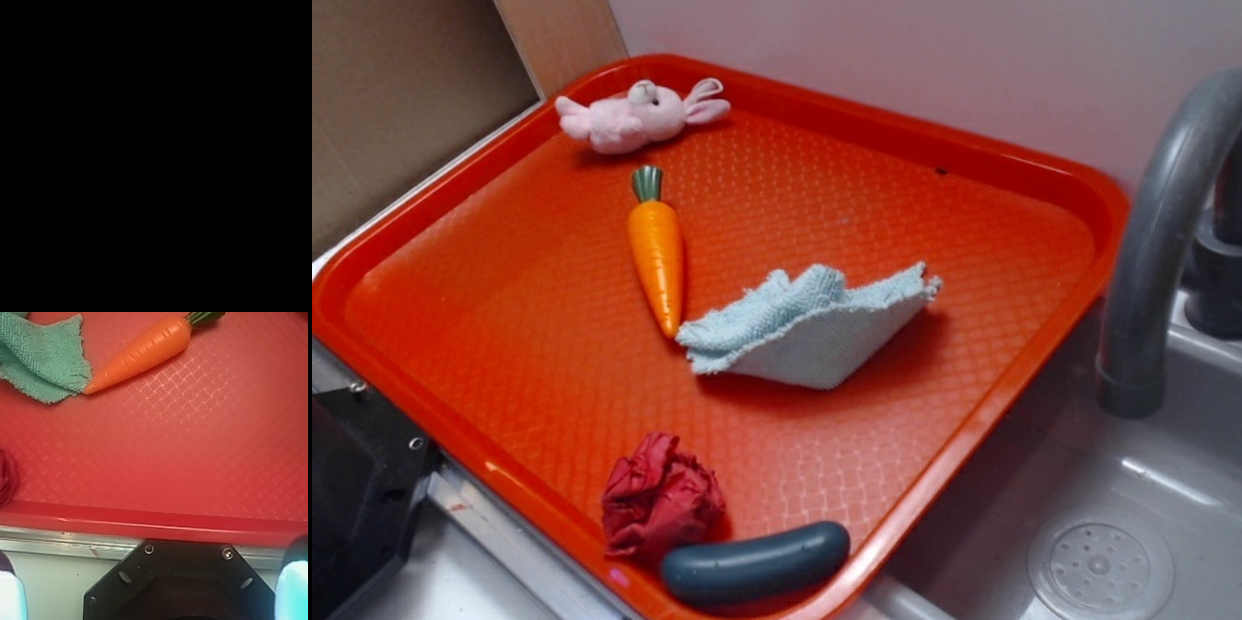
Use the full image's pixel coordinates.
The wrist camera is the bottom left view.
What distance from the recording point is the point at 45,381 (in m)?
0.28

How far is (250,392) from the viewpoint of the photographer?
291mm

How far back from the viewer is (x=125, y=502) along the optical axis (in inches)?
11.36

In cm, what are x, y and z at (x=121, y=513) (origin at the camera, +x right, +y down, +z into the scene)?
(-2.6, 3.9, 28.6)

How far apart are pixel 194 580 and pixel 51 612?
0.409 feet

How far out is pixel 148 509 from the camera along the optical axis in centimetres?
28.9

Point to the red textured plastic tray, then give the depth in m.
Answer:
[241, 476], 0.291 m

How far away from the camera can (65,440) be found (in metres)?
0.29

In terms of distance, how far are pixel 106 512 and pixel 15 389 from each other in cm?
13.0

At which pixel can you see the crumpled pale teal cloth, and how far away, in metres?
[23,339], 0.262 metres

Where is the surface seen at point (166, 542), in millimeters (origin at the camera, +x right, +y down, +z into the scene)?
(10, 61, 279)

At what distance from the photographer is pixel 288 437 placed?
292 mm

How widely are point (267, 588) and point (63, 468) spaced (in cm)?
18.7

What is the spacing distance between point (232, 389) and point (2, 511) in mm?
214

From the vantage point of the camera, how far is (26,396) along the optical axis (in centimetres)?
28.7

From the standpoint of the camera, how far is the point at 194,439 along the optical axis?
0.29m
